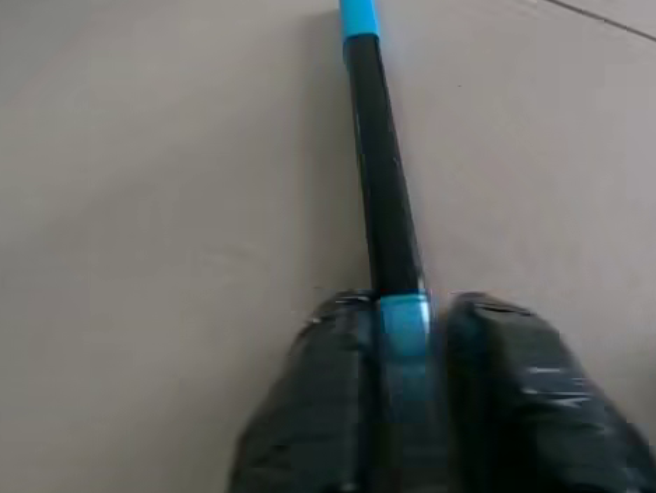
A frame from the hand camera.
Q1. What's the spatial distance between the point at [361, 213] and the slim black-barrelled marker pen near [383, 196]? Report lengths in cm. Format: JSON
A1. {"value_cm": 0.9}

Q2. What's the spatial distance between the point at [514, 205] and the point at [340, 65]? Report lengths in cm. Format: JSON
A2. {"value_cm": 6.4}

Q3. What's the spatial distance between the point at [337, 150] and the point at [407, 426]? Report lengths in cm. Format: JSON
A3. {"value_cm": 7.0}

